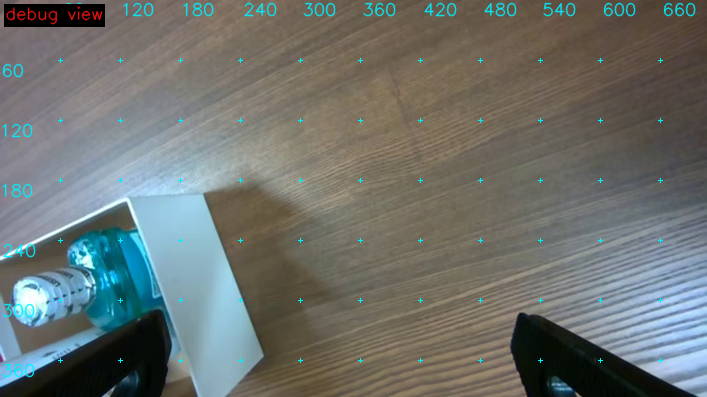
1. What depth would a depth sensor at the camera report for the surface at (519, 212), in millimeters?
around 318 mm
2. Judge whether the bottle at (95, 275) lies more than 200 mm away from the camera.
yes
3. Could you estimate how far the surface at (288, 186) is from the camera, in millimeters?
around 363 mm
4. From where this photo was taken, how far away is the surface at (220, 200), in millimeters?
around 380 mm
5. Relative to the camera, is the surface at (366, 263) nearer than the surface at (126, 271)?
no
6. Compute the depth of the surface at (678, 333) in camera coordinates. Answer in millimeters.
around 296 mm
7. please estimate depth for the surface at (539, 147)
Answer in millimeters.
around 313 mm
